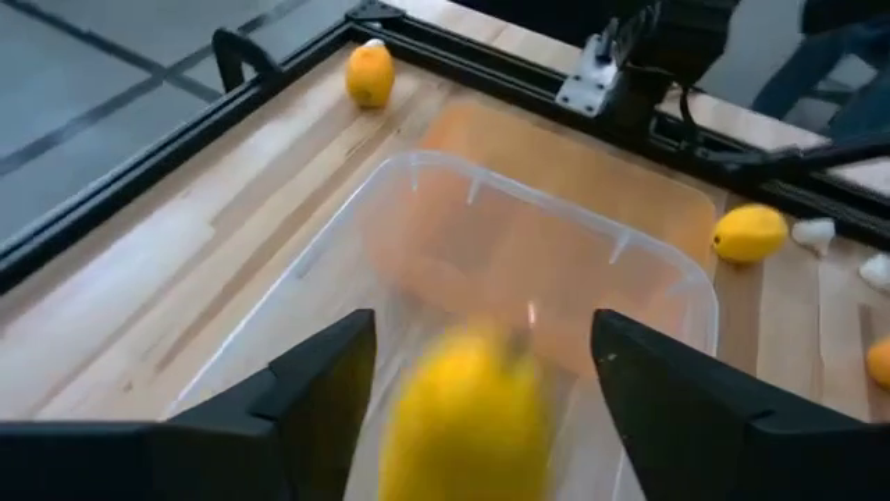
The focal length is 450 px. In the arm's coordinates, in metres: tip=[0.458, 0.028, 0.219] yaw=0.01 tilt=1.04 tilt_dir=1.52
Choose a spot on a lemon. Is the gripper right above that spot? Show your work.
Lemon: pixel (753, 227)
Spot straight below the gripper: below the image
Gap right in the image ≈ 0.290 m
Gap up in the image ≈ 0.227 m
Image right, in the arm's axes = (cos(yaw), sin(yaw)) = (cos(0.01), sin(0.01)) = (1.000, 0.010)
Image up, in the arm's axes = (-sin(yaw), cos(yaw)) = (-0.010, 1.000)
Move = gap right * image right + gap up * image up = 0.290 * (1.000, 0.010) + 0.227 * (-0.010, 1.000) = (0.288, 0.230) m
New position = tip + move = (0.458, 0.028) + (0.288, 0.230) = (0.746, 0.258) m
Length of the move = sqrt(0.288^2 + 0.230^2) = 0.369 m
Lined up (within 0.02 m)? 0.369 >= 0.02, so no
